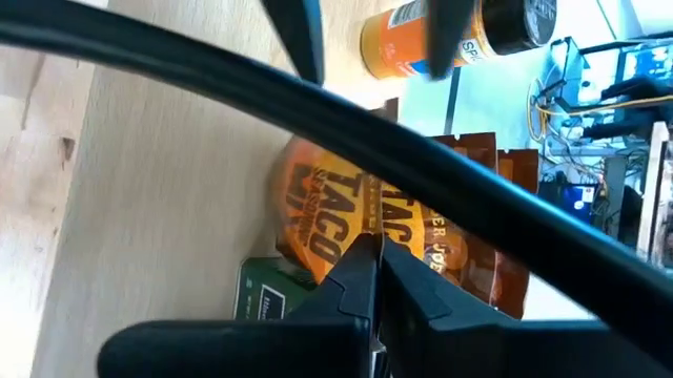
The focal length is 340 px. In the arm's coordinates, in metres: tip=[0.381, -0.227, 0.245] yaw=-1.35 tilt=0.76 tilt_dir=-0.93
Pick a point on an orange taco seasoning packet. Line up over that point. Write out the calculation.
Orange taco seasoning packet: pixel (337, 214)
Going straight down, the gripper lands at: (331, 236)
Error right in the picture ≈ -0.001 m
Error up in the picture ≈ 0.009 m
Picture right, in the arm's axes = (cos(yaw), sin(yaw)) = (cos(-1.35), sin(-1.35)) = (0.219, -0.976)
Picture up, in the arm's axes = (-sin(yaw), cos(yaw)) = (0.976, 0.219)
Move = error right × picture right + error up × picture up = -0.001 × (0.219, -0.976) + 0.009 × (0.976, 0.219) = (0.009, 0.003) m
Goal = tip + move = (0.381, -0.227) + (0.009, 0.003) = (0.390, -0.224) m
Length of the move = √(0.009² + 0.003²) = 0.009 m
Lined up before moving (within 0.02 m)? 0.009 < 0.02, so yes
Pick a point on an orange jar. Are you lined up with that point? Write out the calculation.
Orange jar: pixel (409, 42)
Going straight down, the gripper lands at: (331, 236)
Error right in the picture ≈ 0.096 m
Error up in the picture ≈ 0.103 m
Picture right, in the arm's axes = (cos(yaw), sin(yaw)) = (cos(-1.35), sin(-1.35)) = (0.219, -0.976)
Picture up, in the arm's axes = (-sin(yaw), cos(yaw)) = (0.976, 0.219)
Move = error right × picture right + error up × picture up = 0.096 × (0.219, -0.976) + 0.103 × (0.976, 0.219) = (0.122, -0.071) m
Goal = tip + move = (0.381, -0.227) + (0.122, -0.071) = (0.503, -0.298) m
Length of the move = √(0.122² + (-0.071)²) = 0.141 m
Lined up (within 0.02 m)? 0.141 ≥ 0.02, so no
